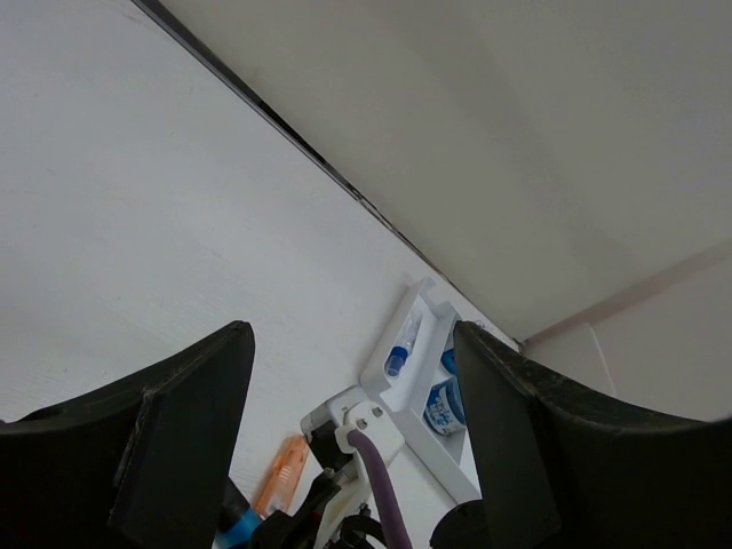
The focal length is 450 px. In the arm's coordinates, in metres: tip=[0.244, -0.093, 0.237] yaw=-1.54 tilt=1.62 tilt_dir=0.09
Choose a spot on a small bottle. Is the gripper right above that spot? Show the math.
Small bottle: at (403, 349)
Spot straight below the gripper: (75, 492)
Error right in the picture ≈ 0.291 m
Error up in the picture ≈ 0.237 m
Picture right, in the arm's axes = (cos(yaw), sin(yaw)) = (cos(-1.54), sin(-1.54)) = (0.031, -1.000)
Picture up, in the arm's axes = (-sin(yaw), cos(yaw)) = (1.000, 0.031)
Move = error right * picture right + error up * picture up = 0.291 * (0.031, -1.000) + 0.237 * (1.000, 0.031) = (0.246, -0.284) m
Target = tip + move = (0.244, -0.093) + (0.246, -0.284) = (0.490, -0.377) m
Distance to move = sqrt(0.246^2 + (-0.284)^2) = 0.376 m
Lined up (within 0.02 m)? 0.376 >= 0.02, so no
